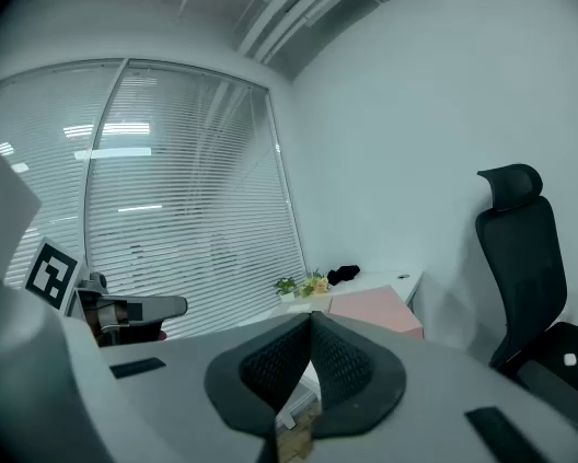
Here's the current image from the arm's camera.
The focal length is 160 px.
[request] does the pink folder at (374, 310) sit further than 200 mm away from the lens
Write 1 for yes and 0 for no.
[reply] 1
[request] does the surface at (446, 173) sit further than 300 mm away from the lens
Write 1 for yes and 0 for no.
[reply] 1
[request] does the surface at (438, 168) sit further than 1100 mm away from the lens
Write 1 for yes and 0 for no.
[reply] 0
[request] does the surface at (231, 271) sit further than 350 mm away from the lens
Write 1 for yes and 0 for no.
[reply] 1
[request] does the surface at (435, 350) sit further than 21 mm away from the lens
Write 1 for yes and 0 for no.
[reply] 1
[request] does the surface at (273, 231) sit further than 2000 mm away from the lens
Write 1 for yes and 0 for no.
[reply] 0
